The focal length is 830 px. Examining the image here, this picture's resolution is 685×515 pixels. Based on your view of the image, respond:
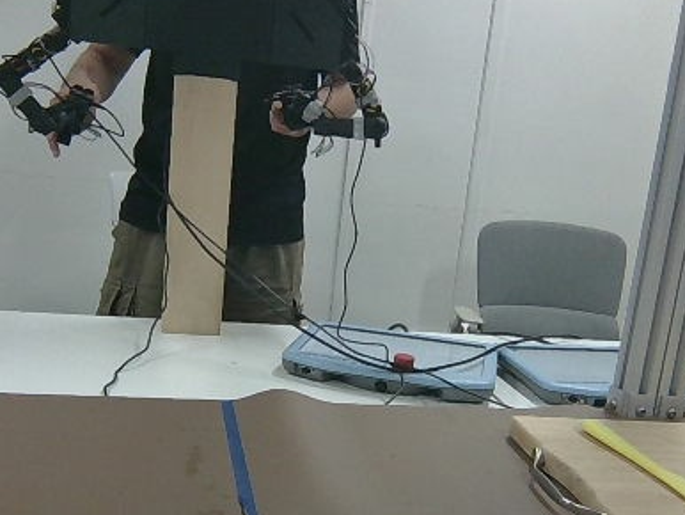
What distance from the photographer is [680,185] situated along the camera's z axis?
742 millimetres

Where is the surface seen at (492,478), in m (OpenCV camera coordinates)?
(0.111, 0.164, 0.606)

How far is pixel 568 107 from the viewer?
2.790 metres

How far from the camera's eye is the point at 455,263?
110.48 inches

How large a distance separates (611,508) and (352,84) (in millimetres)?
934

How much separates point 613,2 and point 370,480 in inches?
99.99

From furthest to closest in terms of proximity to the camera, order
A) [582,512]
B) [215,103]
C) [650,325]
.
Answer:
[215,103], [650,325], [582,512]

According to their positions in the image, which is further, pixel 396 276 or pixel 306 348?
pixel 396 276

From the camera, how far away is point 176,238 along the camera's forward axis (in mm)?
1282

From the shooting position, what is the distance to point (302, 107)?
57.60 inches

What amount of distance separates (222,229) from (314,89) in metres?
0.342

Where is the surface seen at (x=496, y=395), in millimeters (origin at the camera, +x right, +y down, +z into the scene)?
(216, 194, 1158)

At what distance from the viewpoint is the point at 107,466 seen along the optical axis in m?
0.560

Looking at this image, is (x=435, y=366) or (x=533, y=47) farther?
(x=533, y=47)

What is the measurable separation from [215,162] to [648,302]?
73.1 centimetres

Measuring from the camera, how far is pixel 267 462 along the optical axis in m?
0.593

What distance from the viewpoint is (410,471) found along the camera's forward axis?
0.602 meters

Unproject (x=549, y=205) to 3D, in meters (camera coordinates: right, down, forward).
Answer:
(0.704, -0.177, 2.842)

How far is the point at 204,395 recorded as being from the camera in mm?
1030

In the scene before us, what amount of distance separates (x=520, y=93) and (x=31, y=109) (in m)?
1.780

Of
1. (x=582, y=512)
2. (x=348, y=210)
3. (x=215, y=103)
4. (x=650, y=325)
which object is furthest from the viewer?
(x=348, y=210)

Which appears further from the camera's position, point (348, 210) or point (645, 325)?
point (348, 210)

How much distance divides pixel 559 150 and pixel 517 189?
0.633ft
